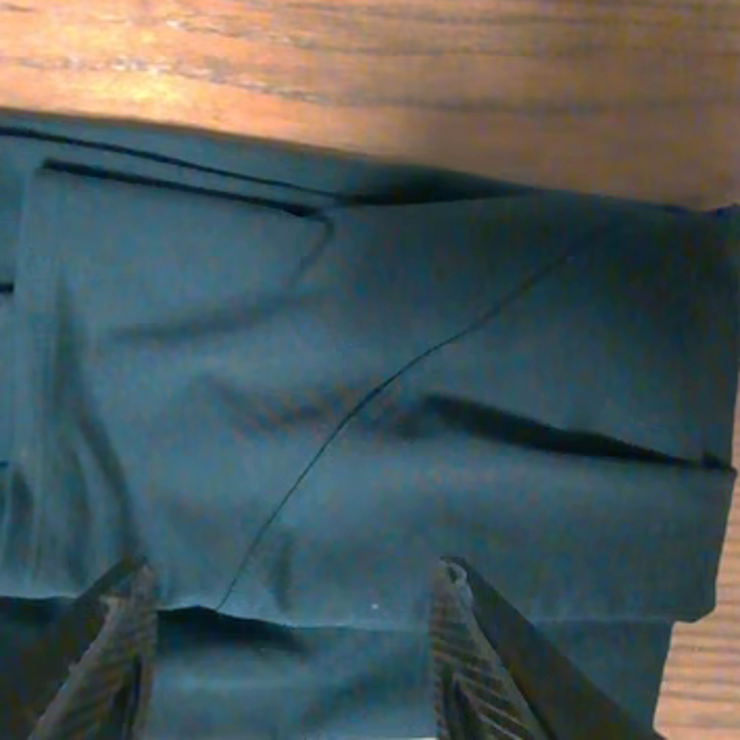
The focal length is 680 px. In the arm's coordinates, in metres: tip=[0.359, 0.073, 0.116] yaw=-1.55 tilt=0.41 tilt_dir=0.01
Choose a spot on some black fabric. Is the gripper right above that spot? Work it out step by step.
Black fabric: pixel (42, 344)
Spot straight below the gripper: (293, 475)
Gap right in the picture ≈ -0.071 m
Gap up in the picture ≈ 0.036 m
Picture right, in the arm's axes = (cos(yaw), sin(yaw)) = (cos(-1.55), sin(-1.55)) = (0.021, -1.000)
Picture up, in the arm's axes = (-sin(yaw), cos(yaw)) = (1.000, 0.021)
Move = gap right · picture right + gap up · picture up = -0.071 · (0.021, -1.000) + 0.036 · (1.000, 0.021) = (0.035, 0.072) m
New position = tip + move = (0.359, 0.073) + (0.035, 0.072) = (0.394, 0.145) m
Distance to move = √(0.035² + 0.072²) = 0.080 m
Lined up (within 0.02 m)? 0.080 ≥ 0.02, so no
